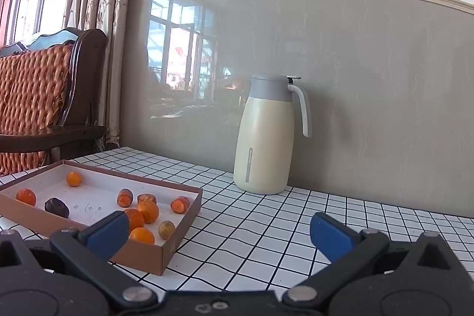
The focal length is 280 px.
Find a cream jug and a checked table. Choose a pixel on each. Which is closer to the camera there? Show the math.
Cream jug: at (267, 137), depth ≈ 61.2 cm
Checked table: at (265, 231), depth ≈ 47.4 cm
Compare the depths: 47.4 < 61.2
Closer: checked table
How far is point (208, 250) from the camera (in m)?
0.399
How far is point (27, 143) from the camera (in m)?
0.629
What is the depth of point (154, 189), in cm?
53.0
